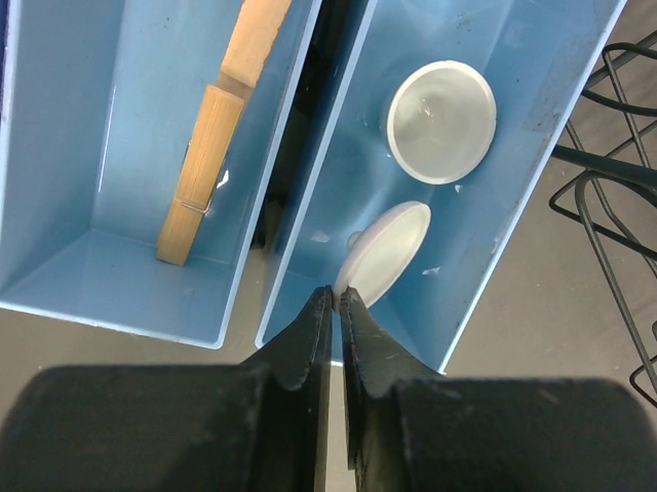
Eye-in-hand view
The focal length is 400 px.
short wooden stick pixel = <200, 174>
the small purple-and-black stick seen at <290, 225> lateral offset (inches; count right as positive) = not in the image
